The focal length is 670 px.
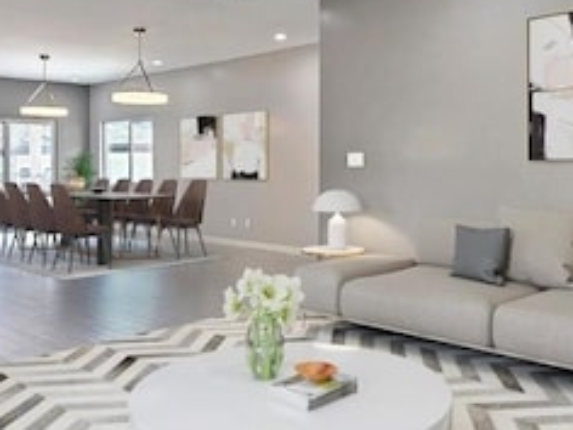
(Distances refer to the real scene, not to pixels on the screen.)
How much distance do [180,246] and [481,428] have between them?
264 inches

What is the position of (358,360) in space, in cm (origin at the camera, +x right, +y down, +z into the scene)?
(32, 64, 305)

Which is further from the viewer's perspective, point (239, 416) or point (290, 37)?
point (290, 37)

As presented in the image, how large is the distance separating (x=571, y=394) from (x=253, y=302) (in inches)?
74.2

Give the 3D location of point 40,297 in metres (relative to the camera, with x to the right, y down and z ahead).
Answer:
(-2.15, 0.71, 5.95)

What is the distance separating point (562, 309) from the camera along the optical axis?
11.6ft

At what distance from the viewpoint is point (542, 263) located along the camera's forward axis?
4.17 m

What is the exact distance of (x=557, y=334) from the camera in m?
3.45

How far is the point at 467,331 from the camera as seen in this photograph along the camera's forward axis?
151 inches

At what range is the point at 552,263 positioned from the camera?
163 inches

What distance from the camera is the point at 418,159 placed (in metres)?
5.28

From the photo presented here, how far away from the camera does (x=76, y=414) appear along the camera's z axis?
323cm

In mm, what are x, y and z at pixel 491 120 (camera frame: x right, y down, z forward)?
(1480, -693, 4831)

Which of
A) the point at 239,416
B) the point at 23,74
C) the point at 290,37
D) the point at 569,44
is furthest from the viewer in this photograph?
the point at 23,74

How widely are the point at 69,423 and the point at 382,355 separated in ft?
4.76

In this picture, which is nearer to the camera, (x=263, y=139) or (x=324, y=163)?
(x=324, y=163)

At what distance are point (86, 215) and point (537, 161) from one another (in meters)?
5.87

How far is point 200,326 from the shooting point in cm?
492

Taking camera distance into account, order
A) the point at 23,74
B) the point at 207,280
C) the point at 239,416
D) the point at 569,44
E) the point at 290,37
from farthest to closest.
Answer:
1. the point at 23,74
2. the point at 290,37
3. the point at 207,280
4. the point at 569,44
5. the point at 239,416

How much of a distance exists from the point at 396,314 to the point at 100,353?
1.83 meters

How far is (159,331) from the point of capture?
15.7ft

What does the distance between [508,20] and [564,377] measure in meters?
2.44

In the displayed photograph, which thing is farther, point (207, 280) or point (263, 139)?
point (263, 139)
